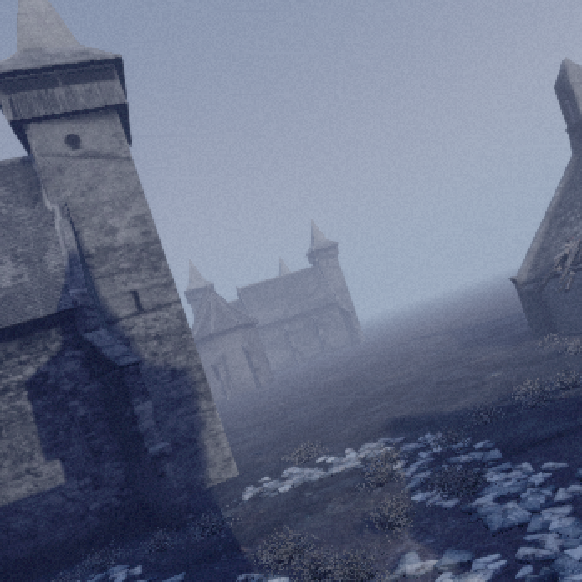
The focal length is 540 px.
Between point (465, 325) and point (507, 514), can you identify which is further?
point (465, 325)

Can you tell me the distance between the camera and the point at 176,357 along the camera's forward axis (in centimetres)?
1928

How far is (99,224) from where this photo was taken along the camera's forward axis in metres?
19.4

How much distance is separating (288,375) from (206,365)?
9318 millimetres

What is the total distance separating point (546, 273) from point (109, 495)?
20.2 metres

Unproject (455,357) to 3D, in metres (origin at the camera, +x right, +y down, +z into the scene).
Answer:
(9.35, 3.79, 29.18)

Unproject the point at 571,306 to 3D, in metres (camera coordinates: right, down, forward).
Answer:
(12.79, 0.77, 23.15)

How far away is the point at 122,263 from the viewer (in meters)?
19.4

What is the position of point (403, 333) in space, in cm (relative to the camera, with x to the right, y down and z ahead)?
(1419, 545, 6502)

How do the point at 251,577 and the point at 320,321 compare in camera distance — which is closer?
the point at 251,577

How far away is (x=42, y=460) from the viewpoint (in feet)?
51.8

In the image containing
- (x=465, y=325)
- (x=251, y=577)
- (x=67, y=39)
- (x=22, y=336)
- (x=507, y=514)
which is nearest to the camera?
(x=507, y=514)

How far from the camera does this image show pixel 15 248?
17.9 m

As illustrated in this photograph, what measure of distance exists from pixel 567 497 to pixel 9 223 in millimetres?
18001

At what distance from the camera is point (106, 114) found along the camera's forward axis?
20041mm

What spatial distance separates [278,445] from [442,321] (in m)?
44.3

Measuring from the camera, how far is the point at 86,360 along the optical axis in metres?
16.4

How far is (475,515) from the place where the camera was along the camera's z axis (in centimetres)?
888

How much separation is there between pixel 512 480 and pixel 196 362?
40.4ft

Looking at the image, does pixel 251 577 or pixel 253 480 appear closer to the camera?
pixel 251 577

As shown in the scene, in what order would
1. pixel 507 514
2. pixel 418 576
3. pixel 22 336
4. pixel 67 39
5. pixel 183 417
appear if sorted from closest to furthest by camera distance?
pixel 418 576, pixel 507 514, pixel 22 336, pixel 183 417, pixel 67 39

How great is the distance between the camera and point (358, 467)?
14.4m

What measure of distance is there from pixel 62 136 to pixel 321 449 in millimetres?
13942
